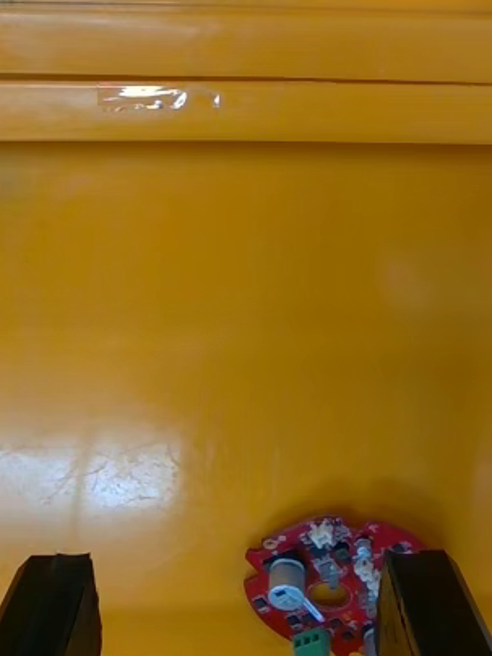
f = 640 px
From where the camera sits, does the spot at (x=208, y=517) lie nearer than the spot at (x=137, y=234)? nope
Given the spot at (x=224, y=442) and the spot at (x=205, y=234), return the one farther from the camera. the spot at (x=224, y=442)
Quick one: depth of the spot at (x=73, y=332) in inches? 10.0 inches
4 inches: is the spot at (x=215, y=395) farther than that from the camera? yep
